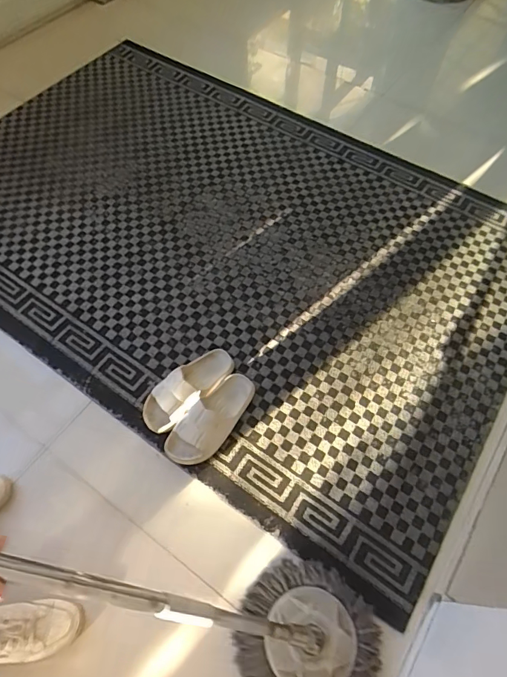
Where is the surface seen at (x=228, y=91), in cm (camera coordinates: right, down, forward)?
(-9.1, -91.8, 161.6)

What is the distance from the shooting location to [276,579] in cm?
81.9

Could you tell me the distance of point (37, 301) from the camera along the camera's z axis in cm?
112.7

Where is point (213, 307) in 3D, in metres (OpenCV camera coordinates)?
(-0.103, -0.081, 1.126)

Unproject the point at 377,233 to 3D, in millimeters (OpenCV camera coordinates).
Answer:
(361, -306, 1269)

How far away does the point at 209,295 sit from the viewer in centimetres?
114.5

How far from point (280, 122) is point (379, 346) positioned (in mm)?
918

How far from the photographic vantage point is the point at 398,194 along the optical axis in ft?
4.45

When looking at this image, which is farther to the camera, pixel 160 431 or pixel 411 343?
pixel 411 343

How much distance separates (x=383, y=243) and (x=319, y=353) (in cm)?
42.1

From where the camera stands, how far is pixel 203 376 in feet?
3.30

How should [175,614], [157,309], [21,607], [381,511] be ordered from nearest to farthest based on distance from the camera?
[175,614] → [21,607] → [381,511] → [157,309]

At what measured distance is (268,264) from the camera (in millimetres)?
1198

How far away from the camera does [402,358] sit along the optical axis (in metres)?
1.06

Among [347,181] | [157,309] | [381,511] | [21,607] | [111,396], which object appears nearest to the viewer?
[21,607]

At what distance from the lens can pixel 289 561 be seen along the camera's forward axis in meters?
0.83

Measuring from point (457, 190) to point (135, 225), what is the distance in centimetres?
101.2

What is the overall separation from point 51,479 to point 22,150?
1056 mm

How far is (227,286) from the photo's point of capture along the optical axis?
1.16m

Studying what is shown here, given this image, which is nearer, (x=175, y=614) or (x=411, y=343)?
(x=175, y=614)

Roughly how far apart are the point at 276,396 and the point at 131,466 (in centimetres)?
35.3

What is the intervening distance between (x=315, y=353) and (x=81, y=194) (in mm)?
860

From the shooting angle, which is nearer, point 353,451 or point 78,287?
point 353,451
